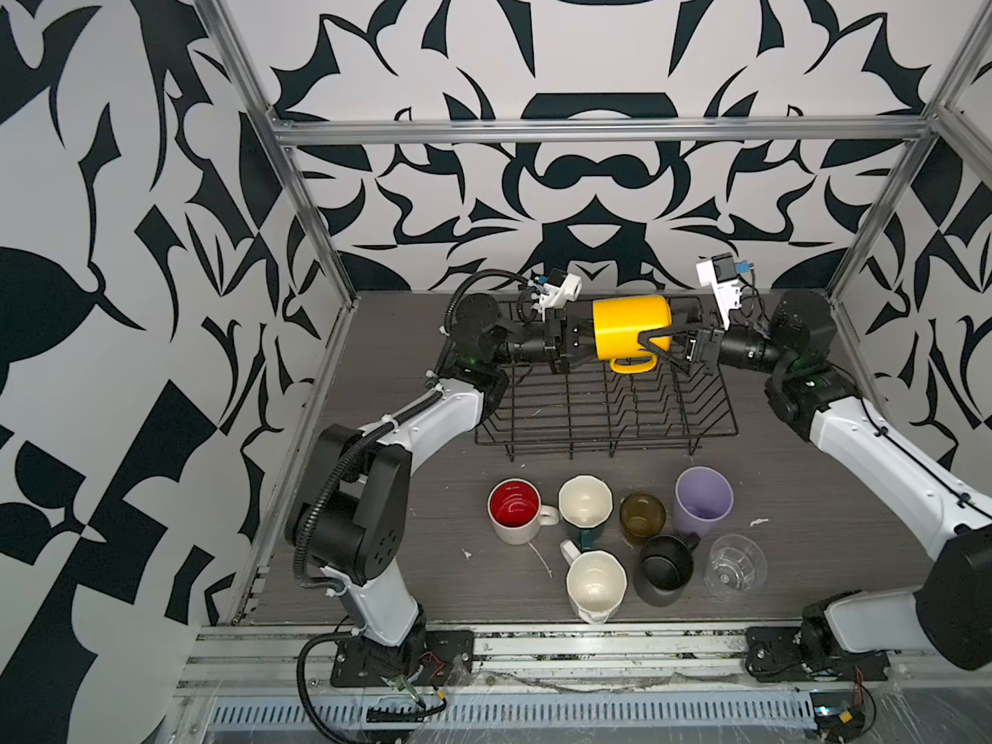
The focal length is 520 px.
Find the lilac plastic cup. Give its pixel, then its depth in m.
(703, 493), 0.814 m
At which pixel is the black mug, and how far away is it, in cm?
(661, 574), 82.9 cm
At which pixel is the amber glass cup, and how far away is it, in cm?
(642, 517), 87.6 cm
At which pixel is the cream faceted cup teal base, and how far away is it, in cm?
(586, 505), 87.8 cm
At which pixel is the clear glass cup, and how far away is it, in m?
(737, 566), 0.832 m
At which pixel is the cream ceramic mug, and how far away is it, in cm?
(596, 581), 81.1 cm
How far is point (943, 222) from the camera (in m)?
0.93
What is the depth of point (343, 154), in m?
1.01
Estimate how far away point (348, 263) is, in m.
1.21
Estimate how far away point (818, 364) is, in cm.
62.7
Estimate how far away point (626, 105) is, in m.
0.95
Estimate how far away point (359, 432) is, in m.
0.52
